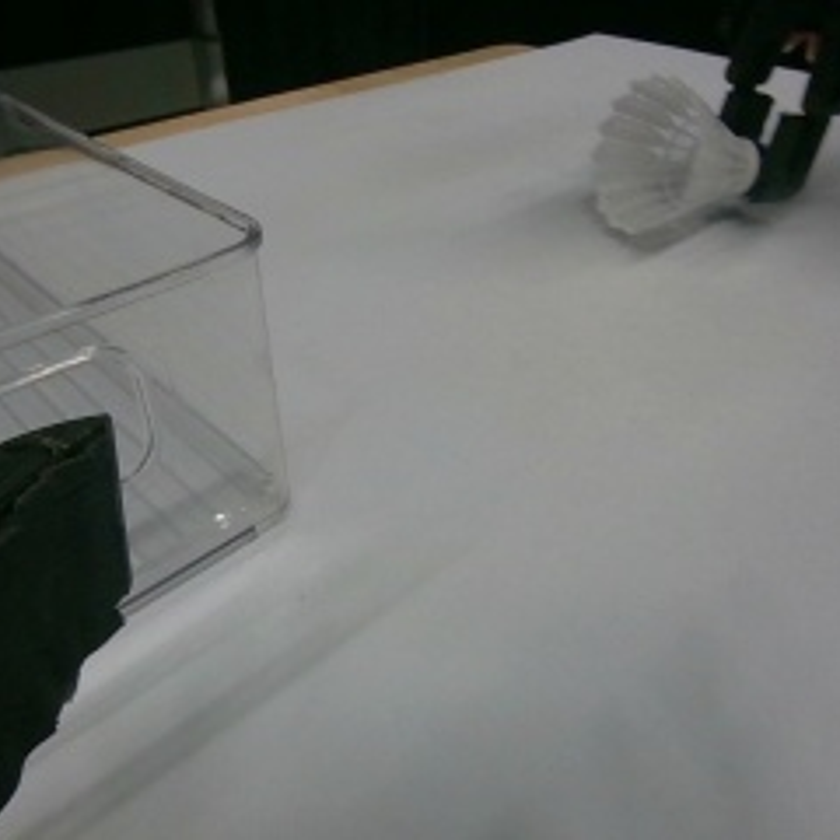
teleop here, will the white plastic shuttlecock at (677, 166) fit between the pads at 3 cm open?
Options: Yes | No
No
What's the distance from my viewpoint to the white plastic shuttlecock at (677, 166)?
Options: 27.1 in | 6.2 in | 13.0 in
13.0 in
